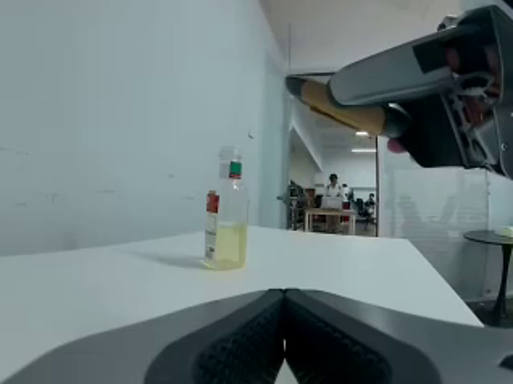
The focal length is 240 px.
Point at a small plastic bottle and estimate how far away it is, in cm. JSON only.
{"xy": [225, 204], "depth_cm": 37.7}
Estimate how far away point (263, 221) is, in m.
1.769
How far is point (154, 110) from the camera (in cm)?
71.8
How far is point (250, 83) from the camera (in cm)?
148.8
